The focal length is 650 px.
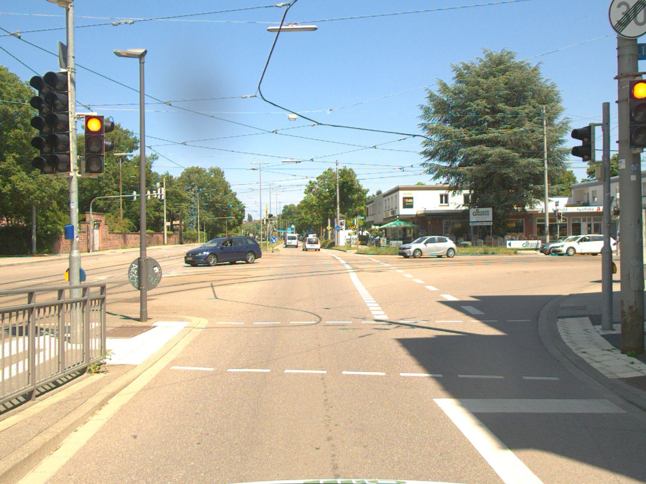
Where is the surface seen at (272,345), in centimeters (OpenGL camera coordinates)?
(-73, -141, -934)

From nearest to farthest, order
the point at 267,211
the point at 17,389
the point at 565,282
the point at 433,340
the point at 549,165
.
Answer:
the point at 17,389 < the point at 433,340 < the point at 565,282 < the point at 549,165 < the point at 267,211

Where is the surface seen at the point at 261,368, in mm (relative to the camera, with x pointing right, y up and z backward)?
(-719, -1421, -7664)

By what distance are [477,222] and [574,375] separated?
2271 inches

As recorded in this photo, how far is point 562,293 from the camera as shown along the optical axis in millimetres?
16956

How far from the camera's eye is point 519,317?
1228cm

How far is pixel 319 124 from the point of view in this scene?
24350 mm

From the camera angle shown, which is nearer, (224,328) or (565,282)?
(224,328)

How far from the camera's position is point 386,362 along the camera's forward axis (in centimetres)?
811

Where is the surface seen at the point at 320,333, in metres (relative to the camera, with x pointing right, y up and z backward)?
(-0.04, -1.41, -10.58)

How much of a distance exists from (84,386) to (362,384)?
2.83 metres

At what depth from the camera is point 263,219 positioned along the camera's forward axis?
215 feet

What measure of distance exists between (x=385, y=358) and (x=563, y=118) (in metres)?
59.6

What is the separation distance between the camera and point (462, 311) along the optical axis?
13198 millimetres

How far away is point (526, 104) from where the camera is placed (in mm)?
60616

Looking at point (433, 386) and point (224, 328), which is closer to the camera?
point (433, 386)

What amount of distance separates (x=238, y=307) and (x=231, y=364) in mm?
6287

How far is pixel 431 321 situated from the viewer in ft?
38.4

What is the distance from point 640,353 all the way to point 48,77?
8.72 meters

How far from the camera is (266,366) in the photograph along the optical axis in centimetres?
793

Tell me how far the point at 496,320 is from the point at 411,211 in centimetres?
6561

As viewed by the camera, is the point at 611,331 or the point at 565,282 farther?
the point at 565,282

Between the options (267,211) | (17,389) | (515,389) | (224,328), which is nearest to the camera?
(17,389)
